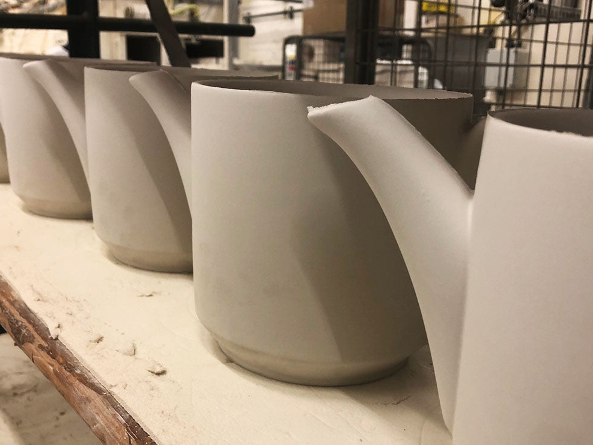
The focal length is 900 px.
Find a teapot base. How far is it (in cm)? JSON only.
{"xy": [309, 368], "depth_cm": 37.9}
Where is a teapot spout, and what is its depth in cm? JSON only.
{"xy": [413, 218], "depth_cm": 30.7}
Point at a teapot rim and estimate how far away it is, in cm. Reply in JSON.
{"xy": [334, 88], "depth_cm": 44.6}
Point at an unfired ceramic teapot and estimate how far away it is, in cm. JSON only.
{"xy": [298, 230], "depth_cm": 35.9}
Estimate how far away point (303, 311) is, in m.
0.37
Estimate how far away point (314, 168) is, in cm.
35.1
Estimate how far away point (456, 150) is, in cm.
37.0
